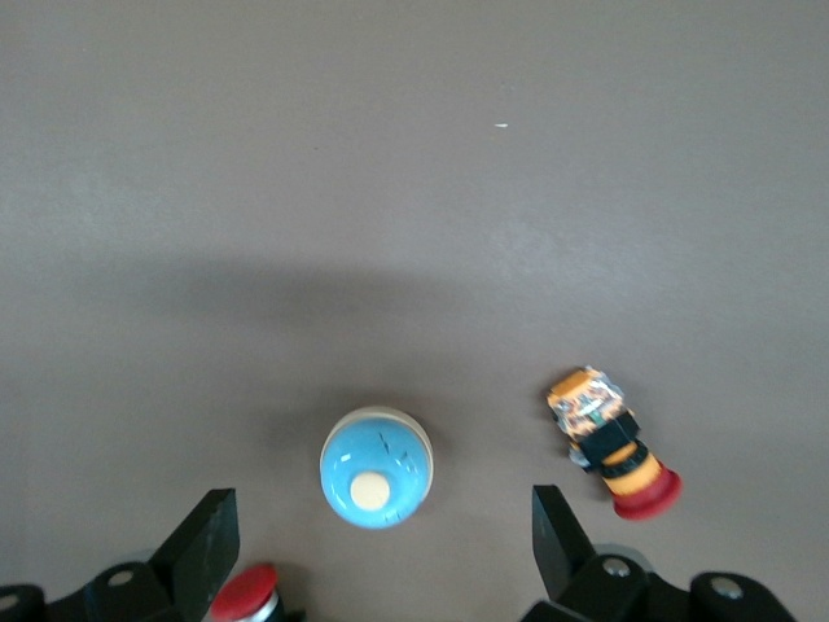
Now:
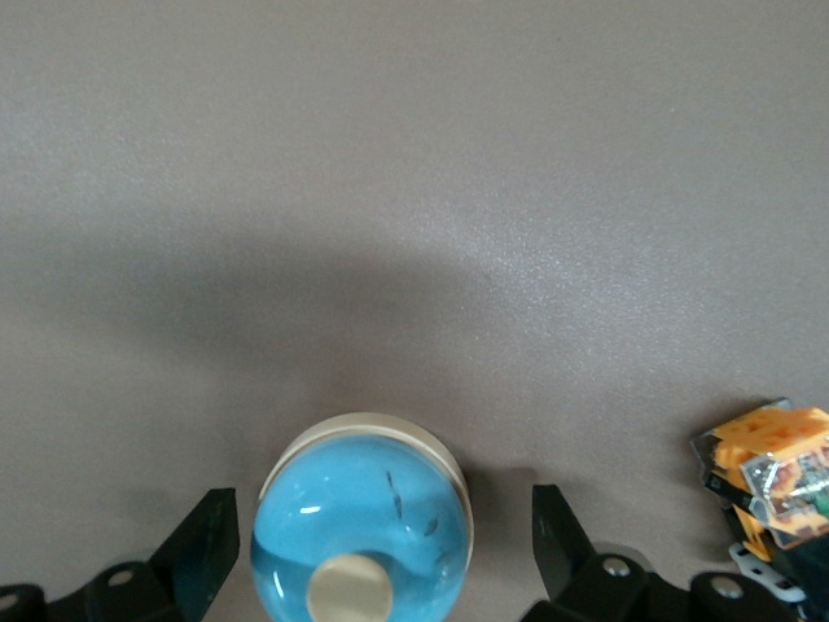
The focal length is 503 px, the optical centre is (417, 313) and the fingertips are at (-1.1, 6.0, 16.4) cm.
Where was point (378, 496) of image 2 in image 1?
[377, 446]
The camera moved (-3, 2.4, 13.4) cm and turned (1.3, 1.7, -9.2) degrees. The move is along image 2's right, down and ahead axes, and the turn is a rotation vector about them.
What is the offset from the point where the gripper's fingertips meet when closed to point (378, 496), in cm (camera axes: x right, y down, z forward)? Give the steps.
Match in image 1: (377, 446)
Lens distortion: small
With the camera's turn undone = (377, 446) rotated by (-1.3, -1.7, 9.2) degrees = (340, 449)
Disparity in y = 449 − 496 = -47 px
Pixels from centre = 449 − 313 = 136 px
Depth = (focal length × move down − pixels from centre × move ahead) / disparity = (503 × 2.4 − 136 × 13.4) / (-47) = (1207.2 − 1822.4) / (-47) = -615.2 / (-47) = 13.1 cm
Right of the camera = (x − centre x) × depth / focal length = (378 − 417) × 13.1 / 503 = -1.0 cm
Down from the camera = (y − centre y) × depth / focal length = (496 − 313) × 13.1 / 503 = 4.8 cm
Offset = (right, down, depth) − fingertips = (-1.0, 4.8, 13.1) − (-1.1, 6.0, 16.4) = (0.1, -1.2, -3.3) cm
Between the fingers? maybe
